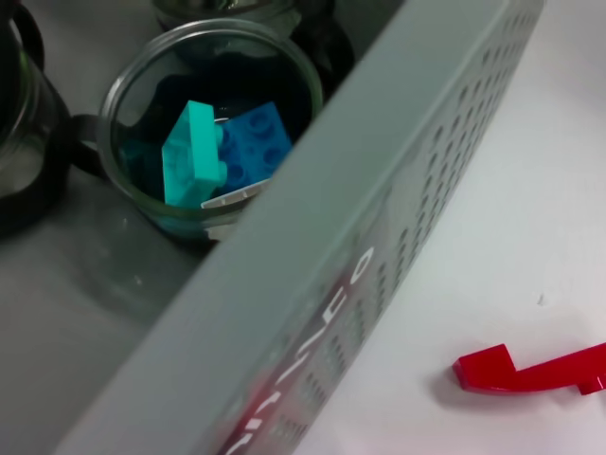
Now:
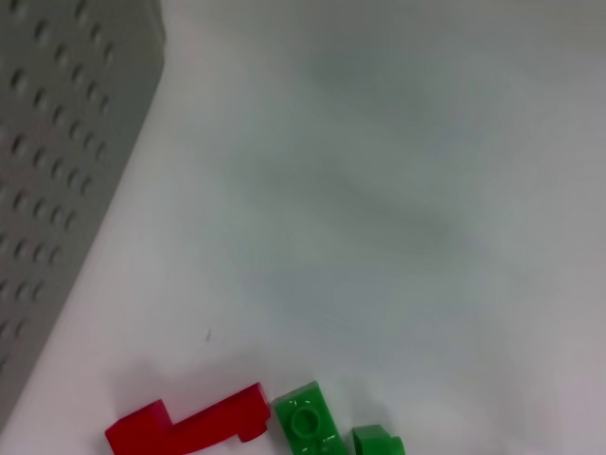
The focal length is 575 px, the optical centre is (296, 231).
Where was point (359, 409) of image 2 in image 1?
out of view
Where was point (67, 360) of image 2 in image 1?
[408, 304]
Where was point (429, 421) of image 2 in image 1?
out of view
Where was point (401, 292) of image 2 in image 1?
out of view
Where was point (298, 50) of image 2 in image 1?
out of view
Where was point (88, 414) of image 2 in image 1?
[425, 354]
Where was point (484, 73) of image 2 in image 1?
out of view
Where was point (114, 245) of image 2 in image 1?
[453, 214]
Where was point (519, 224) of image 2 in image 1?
out of view
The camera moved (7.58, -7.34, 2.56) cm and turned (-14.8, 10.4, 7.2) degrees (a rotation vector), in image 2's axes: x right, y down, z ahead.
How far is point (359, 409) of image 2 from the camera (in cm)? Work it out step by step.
Same point in image 1: out of view, so can't triangulate
Estimated depth ~ 19.1 cm
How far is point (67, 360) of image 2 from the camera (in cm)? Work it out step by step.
Same point in image 1: (408, 304)
Lens distortion: small
With the camera's turn undone = (408, 304) rotated by (14.8, -10.4, -7.2) degrees = (301, 147)
Parallax in x = 301 - 67 = 234 px
Pixels from centre = 301 - 296 = 5 px
Depth = (focal length * move right - pixels from centre * move ahead) / parallax = (575 * 7.58 - 5 * 2.56) / 234 = (4358.5 - 12.8) / 234 = 4345.7 / 234 = 18.6 cm
